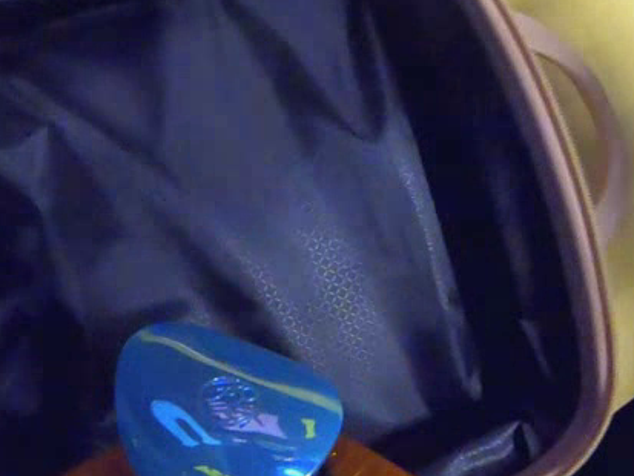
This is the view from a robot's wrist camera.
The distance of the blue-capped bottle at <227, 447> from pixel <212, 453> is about 0.3 cm.
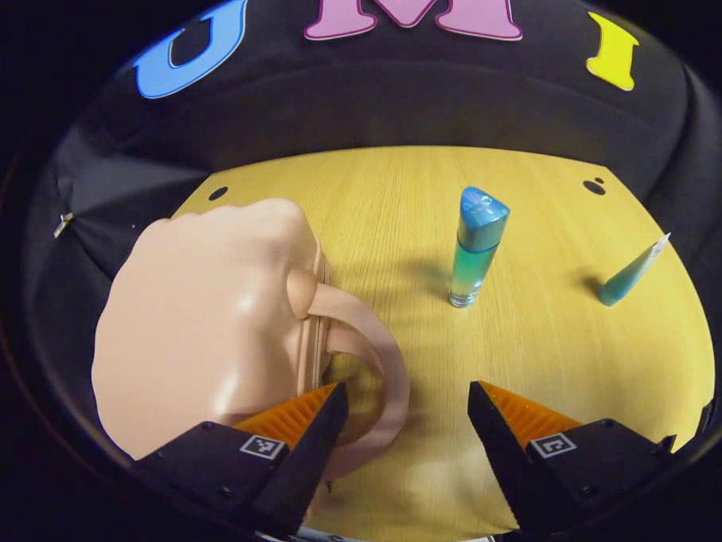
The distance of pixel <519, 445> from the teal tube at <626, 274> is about 27.8 cm.
